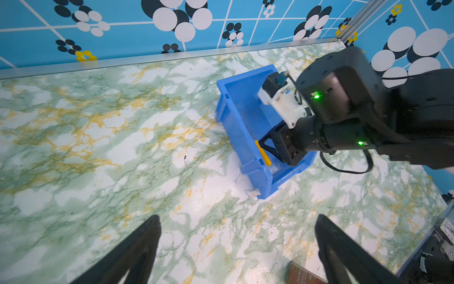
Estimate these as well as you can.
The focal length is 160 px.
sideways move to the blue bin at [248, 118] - Right by 4.4 centimetres.
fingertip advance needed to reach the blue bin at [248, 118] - 34.6 centimetres.
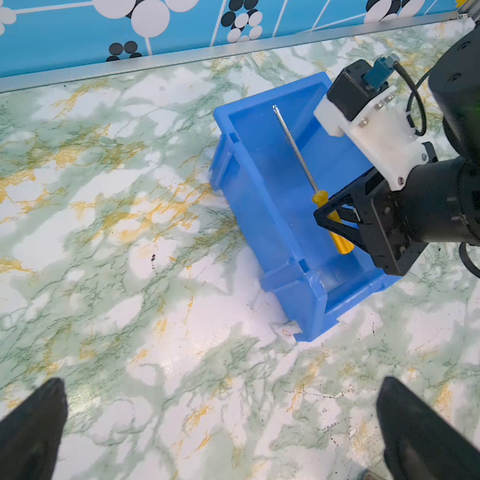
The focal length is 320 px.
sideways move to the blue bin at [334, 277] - Right by 16.0 centimetres.
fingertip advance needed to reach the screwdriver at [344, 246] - 20.3 centimetres.
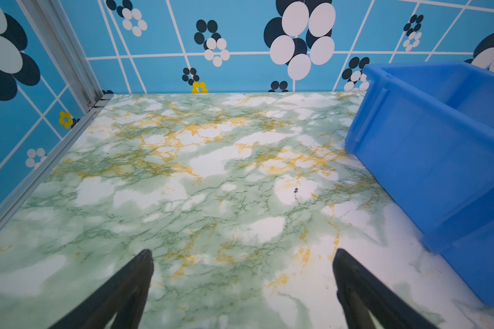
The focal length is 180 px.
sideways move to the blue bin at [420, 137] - Right by 18.8 centimetres.
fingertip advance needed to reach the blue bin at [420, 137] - 11.4 centimetres.
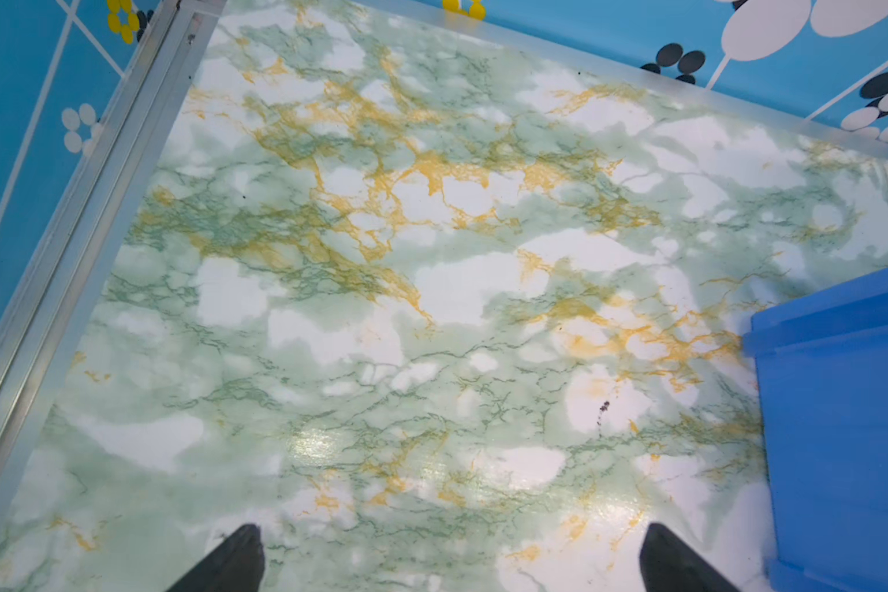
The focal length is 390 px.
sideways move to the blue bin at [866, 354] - Right by 22.8 centimetres.
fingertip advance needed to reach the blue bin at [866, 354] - 11.5 centimetres.
